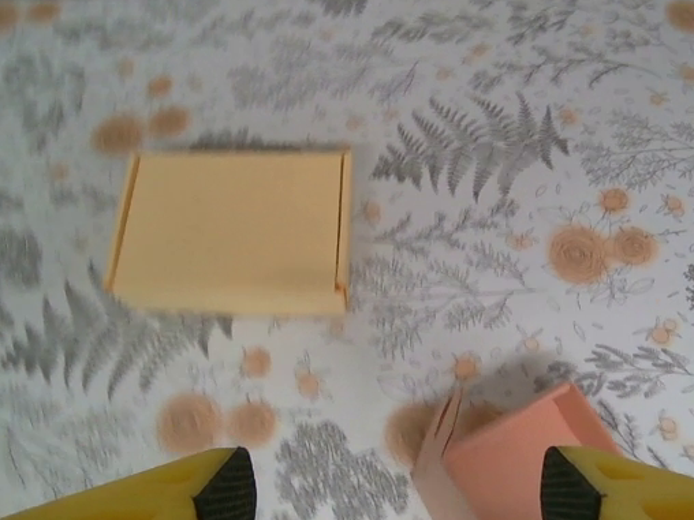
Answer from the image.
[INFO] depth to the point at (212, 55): 46.7 centimeters
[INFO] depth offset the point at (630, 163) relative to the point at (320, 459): 7.0 centimeters
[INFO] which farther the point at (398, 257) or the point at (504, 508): the point at (398, 257)
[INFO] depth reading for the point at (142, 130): 44.0 centimeters
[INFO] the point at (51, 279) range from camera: 39.3 centimeters
